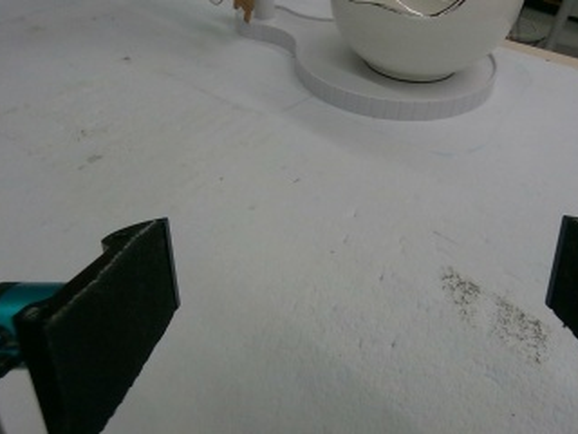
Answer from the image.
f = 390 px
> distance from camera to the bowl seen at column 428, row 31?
23.7 centimetres.
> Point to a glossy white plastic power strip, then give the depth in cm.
I can't answer that: there isn't a glossy white plastic power strip in the photo.
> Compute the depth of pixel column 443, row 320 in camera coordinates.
16.5 centimetres.
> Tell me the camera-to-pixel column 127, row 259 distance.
7.4 centimetres.
